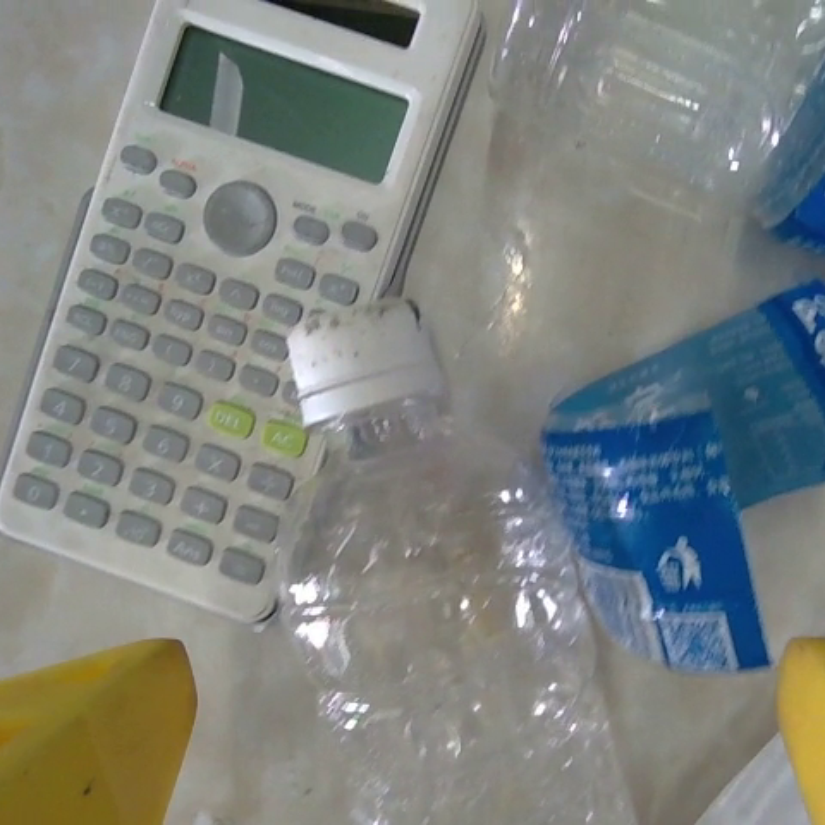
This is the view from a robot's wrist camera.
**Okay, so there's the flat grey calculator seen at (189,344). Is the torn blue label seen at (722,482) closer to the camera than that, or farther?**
closer

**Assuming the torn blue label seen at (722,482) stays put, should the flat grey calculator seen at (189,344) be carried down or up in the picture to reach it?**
down

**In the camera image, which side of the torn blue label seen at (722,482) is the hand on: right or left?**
left

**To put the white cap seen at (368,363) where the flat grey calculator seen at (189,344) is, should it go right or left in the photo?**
left

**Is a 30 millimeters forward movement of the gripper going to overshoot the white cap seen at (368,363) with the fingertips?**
Nope.

